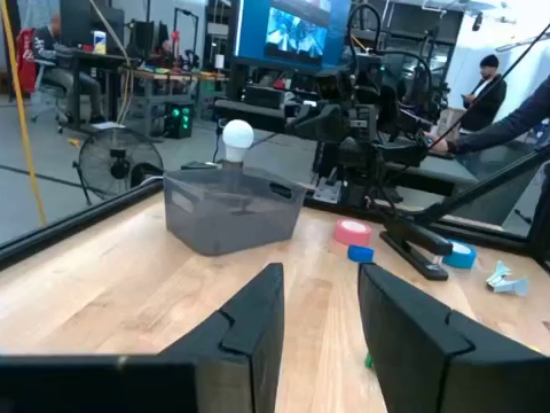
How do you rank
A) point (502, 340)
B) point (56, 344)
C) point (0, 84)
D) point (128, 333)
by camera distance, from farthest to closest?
point (0, 84) > point (128, 333) > point (56, 344) > point (502, 340)

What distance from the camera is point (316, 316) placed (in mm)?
414

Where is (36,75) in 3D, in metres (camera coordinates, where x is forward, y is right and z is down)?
(4.207, -2.670, -1.467)

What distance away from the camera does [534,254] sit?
692 millimetres

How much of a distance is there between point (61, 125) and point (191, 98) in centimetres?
154.9

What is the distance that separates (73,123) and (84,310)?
4.405 meters

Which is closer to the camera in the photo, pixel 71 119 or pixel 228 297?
pixel 228 297

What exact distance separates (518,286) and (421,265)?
0.459ft

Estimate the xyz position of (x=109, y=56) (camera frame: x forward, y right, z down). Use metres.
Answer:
(3.613, -1.592, -1.439)

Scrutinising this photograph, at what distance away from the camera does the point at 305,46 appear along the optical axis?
49.01 inches

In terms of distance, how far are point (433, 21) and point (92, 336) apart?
190.04 inches

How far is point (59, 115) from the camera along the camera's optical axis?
4419 mm

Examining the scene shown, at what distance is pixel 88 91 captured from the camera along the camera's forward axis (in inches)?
156.12

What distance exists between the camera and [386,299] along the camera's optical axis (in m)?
0.081

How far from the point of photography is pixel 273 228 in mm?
565

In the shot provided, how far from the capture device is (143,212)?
60.1 centimetres

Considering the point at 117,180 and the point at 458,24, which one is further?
the point at 458,24

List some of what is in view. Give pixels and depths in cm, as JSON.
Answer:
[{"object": "black stapler", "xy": [422, 241], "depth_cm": 56.3}]
